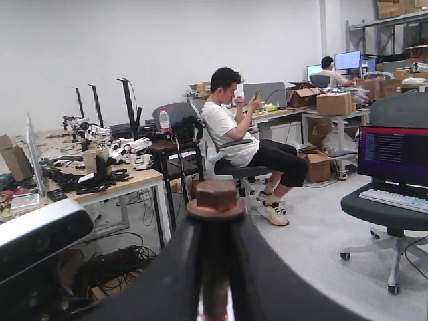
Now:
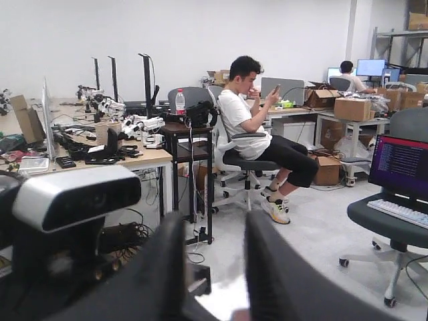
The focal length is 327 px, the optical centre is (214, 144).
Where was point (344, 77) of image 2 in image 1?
[323, 73]
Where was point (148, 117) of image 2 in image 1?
[134, 139]
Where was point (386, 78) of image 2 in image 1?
[363, 69]
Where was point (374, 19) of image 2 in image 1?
[344, 13]
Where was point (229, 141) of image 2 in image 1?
[217, 151]
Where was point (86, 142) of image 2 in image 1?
[76, 172]
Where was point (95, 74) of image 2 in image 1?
[78, 103]
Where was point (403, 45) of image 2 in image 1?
[376, 34]
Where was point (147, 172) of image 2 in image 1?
[141, 193]
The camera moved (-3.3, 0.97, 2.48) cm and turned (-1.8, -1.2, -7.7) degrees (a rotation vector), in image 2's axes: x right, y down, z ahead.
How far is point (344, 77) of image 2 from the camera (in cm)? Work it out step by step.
Same point in image 1: (323, 73)
Lens distortion: small
Without the rotation = (323, 73) rotated by (1.8, 1.2, 7.7) degrees = (341, 78)
Shift in x = 341 - 344 = -3 px, too small to triangulate
Depth ≈ 487.5 cm
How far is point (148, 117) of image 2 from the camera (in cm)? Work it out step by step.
Same point in image 1: (134, 139)
Lens distortion: small
Without the rotation = (134, 139) rotated by (1.8, 1.2, 7.7) degrees = (143, 119)
Shift in x = 143 - 148 = -5 px, too small to triangulate
Depth ≈ 206.0 cm
